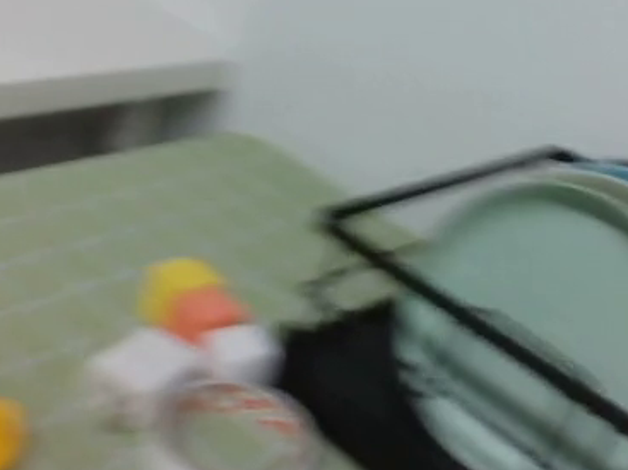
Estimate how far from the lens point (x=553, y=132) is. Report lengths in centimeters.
I'd say 82.3 cm.
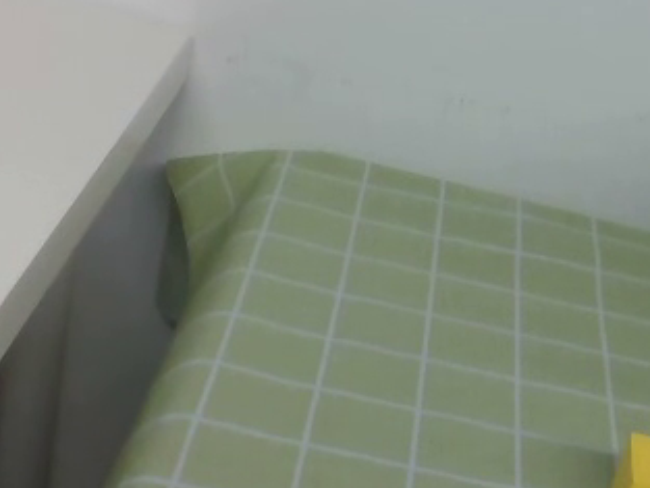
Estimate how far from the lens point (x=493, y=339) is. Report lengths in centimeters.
I'd say 68.9 cm.
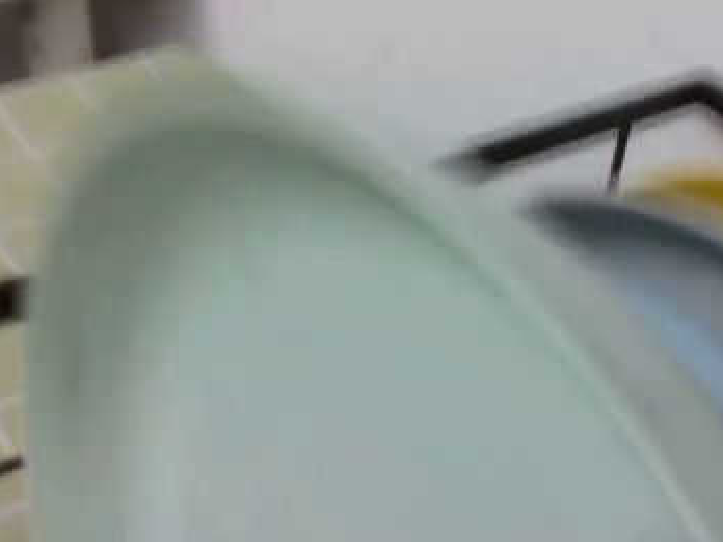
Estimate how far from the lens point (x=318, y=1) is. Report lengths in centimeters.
I'd say 64.5 cm.
